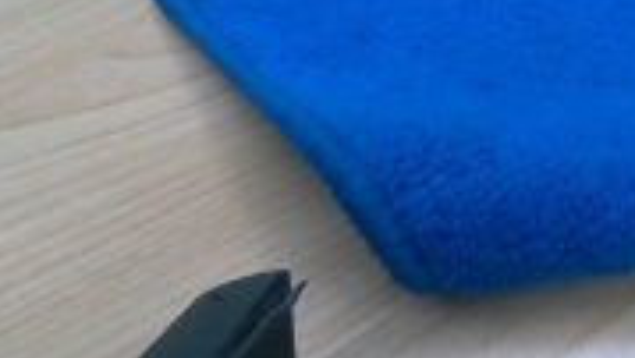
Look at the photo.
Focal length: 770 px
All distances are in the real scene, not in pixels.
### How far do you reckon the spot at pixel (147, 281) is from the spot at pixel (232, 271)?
Approximately 1.3 centimeters.

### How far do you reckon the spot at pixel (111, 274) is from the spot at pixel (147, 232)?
Approximately 0.9 centimeters.

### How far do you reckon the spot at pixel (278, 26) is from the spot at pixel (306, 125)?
Approximately 5.3 centimeters.

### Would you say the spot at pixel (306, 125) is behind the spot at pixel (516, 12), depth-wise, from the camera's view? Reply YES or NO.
NO.

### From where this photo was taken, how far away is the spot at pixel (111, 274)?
Approximately 13.0 centimeters.

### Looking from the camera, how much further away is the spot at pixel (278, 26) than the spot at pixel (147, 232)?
Approximately 2.2 centimeters.

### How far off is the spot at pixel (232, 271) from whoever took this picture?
Approximately 12.7 centimeters.

